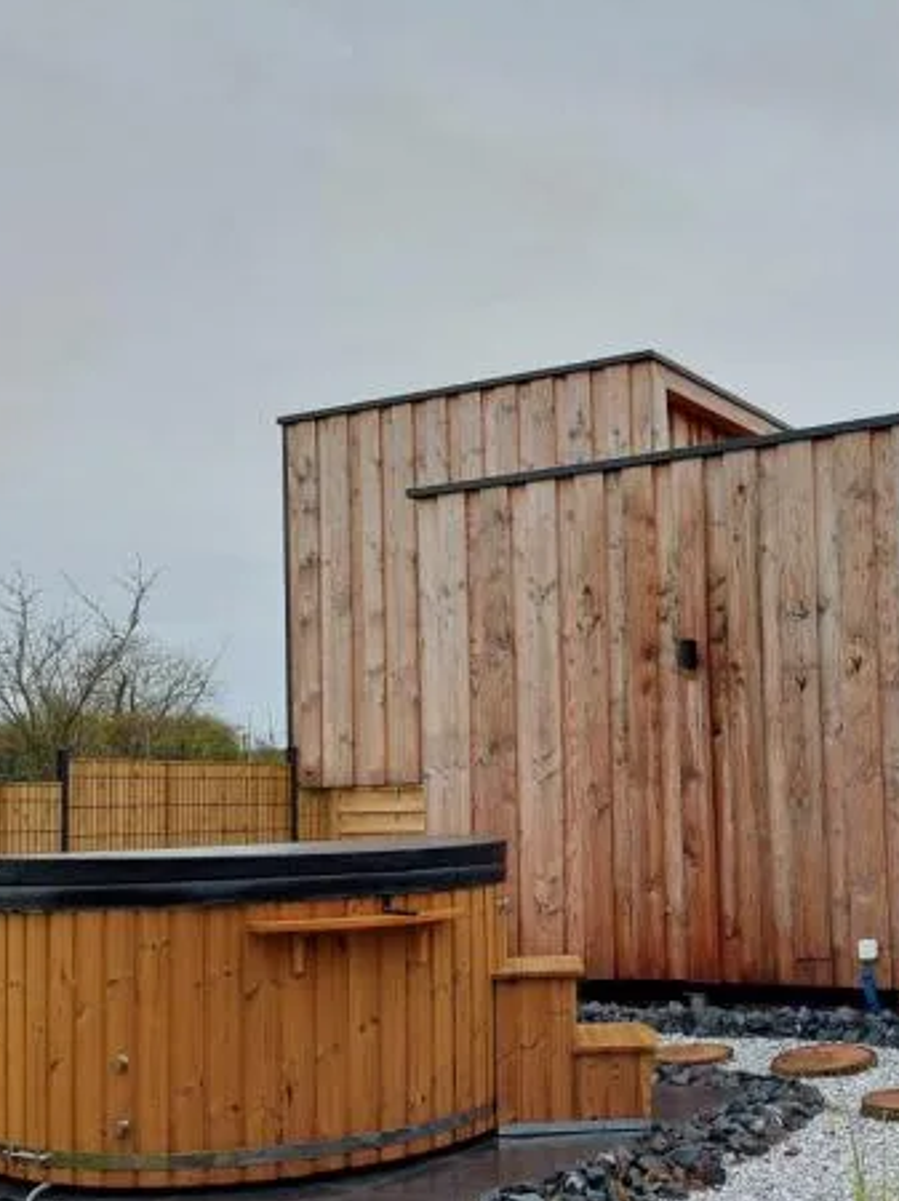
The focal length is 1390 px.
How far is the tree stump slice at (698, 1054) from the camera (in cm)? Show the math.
Opposite edges: (655, 1055), (733, 1051)
Actual size ≈ 31.8 cm
Apparent size = √((733 - 655)² + (1055 - 1051)²) = 78 px
Depth = focal length × actual size / apparent size = 1390 × 31.8 / 78 = 566.7 cm
